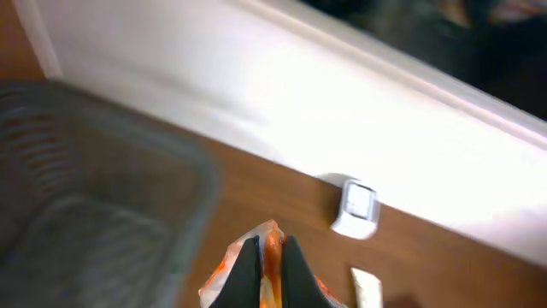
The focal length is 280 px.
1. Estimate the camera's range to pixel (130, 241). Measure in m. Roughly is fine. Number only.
0.51
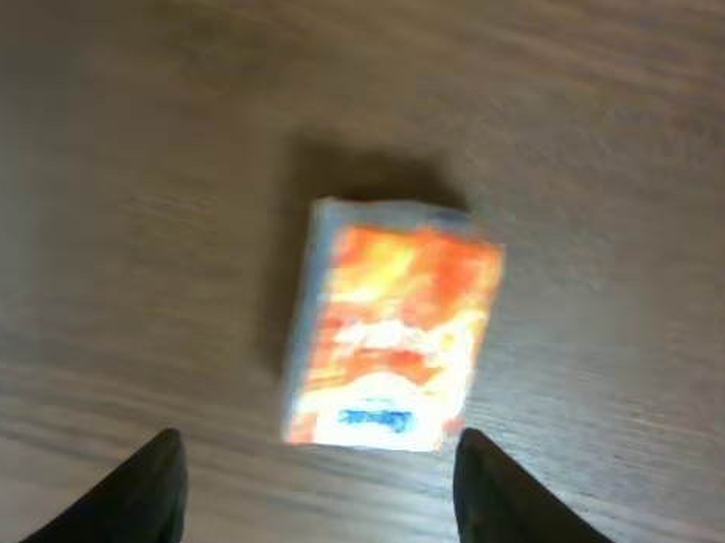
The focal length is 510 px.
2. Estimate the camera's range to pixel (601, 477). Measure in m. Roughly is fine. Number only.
0.21
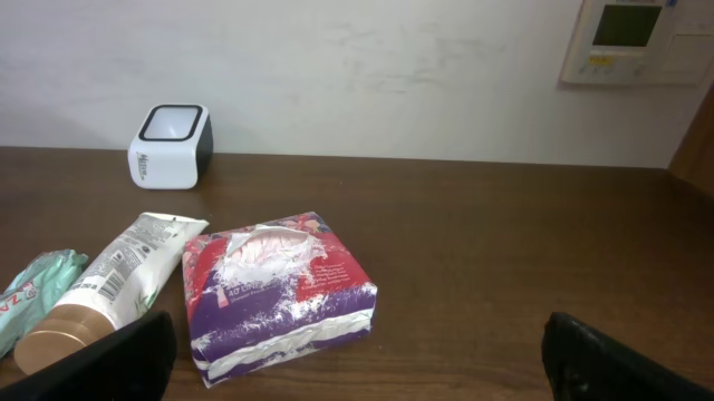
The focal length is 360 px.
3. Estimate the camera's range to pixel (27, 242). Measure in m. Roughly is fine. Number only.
0.39
